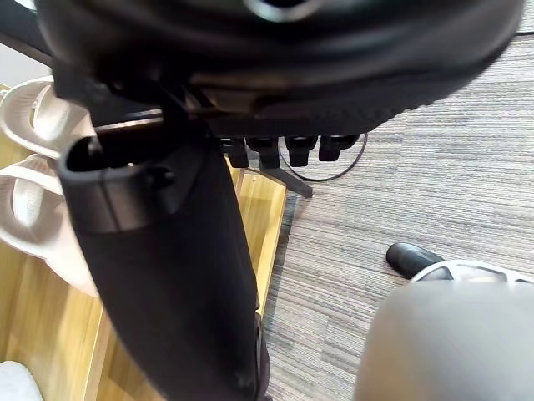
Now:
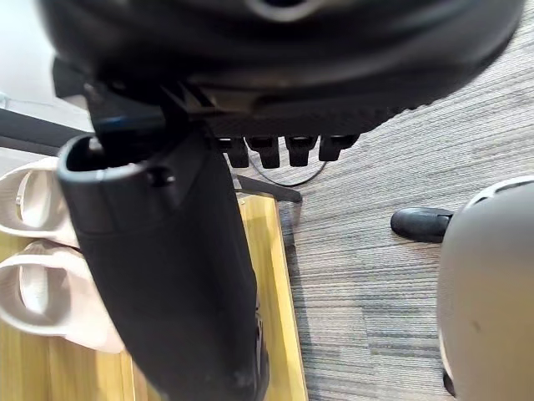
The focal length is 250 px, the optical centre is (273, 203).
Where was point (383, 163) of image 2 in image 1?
[403, 191]
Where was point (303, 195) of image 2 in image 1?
[314, 193]
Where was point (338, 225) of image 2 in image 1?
[336, 234]
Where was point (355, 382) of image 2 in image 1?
[297, 378]
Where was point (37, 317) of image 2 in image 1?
[22, 229]
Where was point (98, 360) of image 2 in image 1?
[70, 294]
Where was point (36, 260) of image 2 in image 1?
[34, 178]
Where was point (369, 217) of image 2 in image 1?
[369, 238]
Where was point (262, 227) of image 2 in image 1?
[264, 210]
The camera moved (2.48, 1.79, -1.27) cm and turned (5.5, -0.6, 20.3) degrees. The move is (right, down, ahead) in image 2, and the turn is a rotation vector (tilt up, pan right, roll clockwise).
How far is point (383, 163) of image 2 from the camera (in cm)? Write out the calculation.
Same point in image 1: (403, 191)
Lens distortion: small
Corrected for the turn = (403, 191) rotated by (-5.5, 0.6, -20.3) degrees = (397, 170)
Parallax in x = 397 - 383 = 14 px
Pixels from centre = 397 - 273 = 124 px
Depth = (focal length × move right - pixels from centre × move ahead) / parallax = (250 × 2.48 - 124 × (-1.27)) / 14 = (620 - (-157.48)) / 14 = 777.48 / 14 = 55.5 cm
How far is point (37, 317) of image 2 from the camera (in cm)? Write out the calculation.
Same point in image 1: (22, 229)
Lens distortion: too large to triangulate
Estimated depth ≈ 25.2 cm
